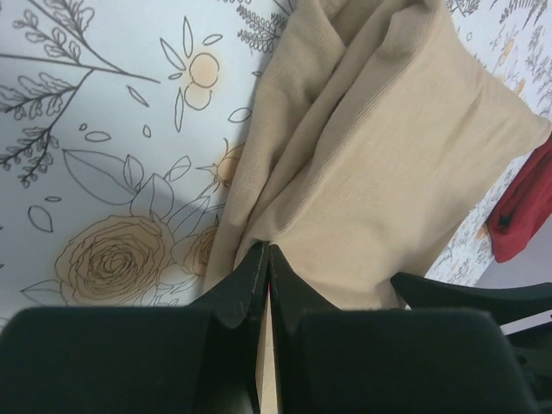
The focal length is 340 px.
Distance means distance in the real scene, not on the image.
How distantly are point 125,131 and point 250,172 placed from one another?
48mm

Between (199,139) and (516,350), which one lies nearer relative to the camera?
(199,139)

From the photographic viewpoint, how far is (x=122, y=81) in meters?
0.092

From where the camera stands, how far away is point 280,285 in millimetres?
95

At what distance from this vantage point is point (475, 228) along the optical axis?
1.432 ft

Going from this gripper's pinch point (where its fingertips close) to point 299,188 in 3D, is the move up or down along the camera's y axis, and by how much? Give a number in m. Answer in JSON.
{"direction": "up", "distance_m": 0.027}

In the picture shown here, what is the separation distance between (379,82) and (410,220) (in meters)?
0.151

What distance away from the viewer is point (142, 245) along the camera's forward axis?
0.401 ft

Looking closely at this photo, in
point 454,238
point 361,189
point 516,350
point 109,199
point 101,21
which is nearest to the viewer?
point 101,21

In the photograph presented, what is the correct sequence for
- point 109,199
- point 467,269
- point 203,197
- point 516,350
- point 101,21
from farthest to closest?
point 467,269 → point 516,350 → point 203,197 → point 109,199 → point 101,21

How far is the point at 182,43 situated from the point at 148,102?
20 millimetres

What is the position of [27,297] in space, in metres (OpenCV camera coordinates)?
(-0.075, 0.027, 0.104)

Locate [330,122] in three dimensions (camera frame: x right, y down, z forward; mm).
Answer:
(24, -34, 133)

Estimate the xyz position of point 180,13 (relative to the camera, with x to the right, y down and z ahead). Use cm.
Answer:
(-2.5, -5.5, 9.4)

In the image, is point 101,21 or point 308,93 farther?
point 308,93

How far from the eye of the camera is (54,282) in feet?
0.352

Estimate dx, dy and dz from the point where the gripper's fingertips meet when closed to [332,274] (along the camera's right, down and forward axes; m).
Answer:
(0.041, 0.023, 0.064)

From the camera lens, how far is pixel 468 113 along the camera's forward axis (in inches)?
8.44

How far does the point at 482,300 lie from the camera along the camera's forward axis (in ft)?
0.872

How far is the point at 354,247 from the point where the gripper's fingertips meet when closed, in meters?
0.084

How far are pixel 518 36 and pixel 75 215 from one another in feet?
1.002

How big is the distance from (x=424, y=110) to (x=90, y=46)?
0.523 ft

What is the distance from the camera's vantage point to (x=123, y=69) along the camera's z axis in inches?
3.60

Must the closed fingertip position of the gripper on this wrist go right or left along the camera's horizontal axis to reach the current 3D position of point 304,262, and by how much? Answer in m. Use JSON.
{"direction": "right", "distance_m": 0.021}

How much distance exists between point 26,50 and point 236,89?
0.060m

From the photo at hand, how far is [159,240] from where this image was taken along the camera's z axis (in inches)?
4.96
